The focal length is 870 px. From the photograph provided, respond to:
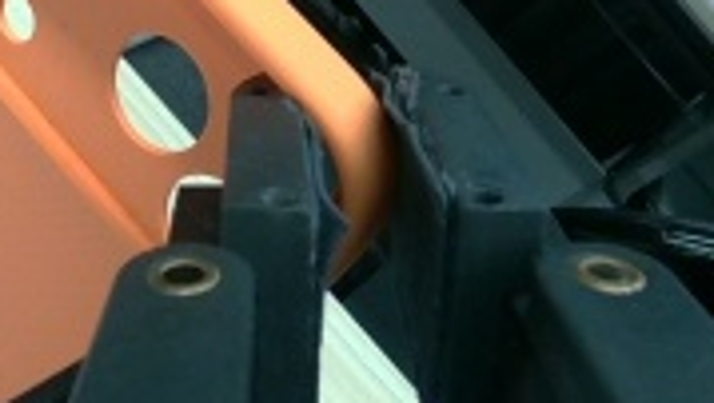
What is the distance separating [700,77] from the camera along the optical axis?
89.5cm

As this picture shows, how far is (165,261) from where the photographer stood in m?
0.069

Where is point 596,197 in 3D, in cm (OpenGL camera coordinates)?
(41.8, 1.2, -159.0)

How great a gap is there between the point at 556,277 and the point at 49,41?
77 mm

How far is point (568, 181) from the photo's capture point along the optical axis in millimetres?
1630

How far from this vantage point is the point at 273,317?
7.4cm

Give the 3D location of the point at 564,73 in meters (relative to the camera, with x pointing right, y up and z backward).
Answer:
(0.417, 0.263, -1.789)

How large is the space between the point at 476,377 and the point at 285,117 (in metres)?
0.031

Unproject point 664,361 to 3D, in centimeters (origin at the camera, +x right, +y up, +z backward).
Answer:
(2.0, -1.0, -6.2)

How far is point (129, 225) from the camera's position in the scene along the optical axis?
0.390ft

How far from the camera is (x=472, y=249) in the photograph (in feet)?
0.247

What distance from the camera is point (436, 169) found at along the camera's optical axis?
0.082 m

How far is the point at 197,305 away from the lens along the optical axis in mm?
65

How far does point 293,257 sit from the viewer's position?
74mm
